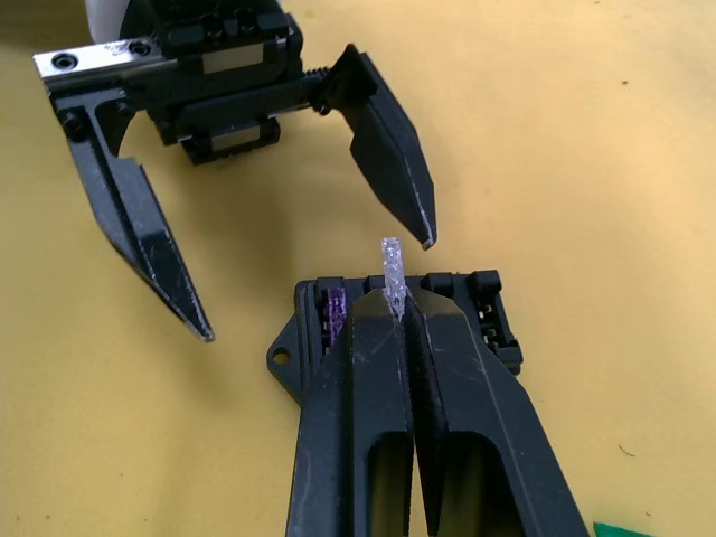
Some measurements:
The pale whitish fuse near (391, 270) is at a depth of 0.10 metres.
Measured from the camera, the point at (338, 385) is 0.07 metres away.
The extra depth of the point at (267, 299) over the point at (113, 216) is 0.04 metres.
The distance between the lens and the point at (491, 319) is 0.15 metres.
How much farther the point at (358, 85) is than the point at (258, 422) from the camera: 0.02 metres.
